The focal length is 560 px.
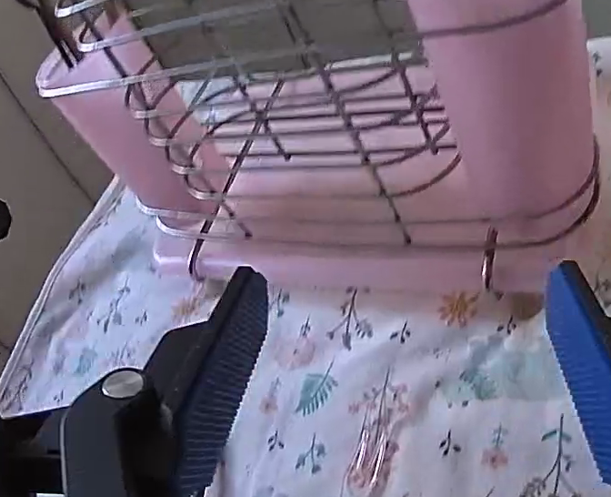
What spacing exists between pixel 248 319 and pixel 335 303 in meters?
0.190

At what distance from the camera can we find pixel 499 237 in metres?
0.241

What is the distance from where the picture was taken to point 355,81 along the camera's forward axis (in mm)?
358

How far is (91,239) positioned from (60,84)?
192 millimetres

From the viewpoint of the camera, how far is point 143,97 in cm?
27.4

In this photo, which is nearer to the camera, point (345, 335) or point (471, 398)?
point (471, 398)

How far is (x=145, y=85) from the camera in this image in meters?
0.273

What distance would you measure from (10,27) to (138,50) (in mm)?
826

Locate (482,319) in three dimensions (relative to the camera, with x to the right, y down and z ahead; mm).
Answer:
(85, 37, 266)

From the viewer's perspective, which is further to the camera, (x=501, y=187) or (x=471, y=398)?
(x=471, y=398)

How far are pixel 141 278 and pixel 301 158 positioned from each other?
14.9 centimetres

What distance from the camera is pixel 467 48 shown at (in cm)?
15.4

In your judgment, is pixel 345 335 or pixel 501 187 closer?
pixel 501 187

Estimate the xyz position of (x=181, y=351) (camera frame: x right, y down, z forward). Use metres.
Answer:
(-0.022, 0.019, 0.097)

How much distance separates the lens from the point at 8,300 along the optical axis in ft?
3.092

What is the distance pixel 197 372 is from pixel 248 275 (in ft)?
0.109

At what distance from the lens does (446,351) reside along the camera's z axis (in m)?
0.262

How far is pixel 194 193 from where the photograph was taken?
1.045ft

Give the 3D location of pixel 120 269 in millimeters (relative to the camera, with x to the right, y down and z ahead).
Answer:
(-137, 20, 402)

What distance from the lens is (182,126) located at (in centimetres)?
30.3

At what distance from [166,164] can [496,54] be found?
0.201m

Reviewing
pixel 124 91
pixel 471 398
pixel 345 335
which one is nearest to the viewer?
pixel 471 398

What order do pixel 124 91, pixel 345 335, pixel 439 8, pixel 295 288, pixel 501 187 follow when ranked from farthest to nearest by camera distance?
pixel 295 288 > pixel 345 335 > pixel 124 91 > pixel 501 187 > pixel 439 8
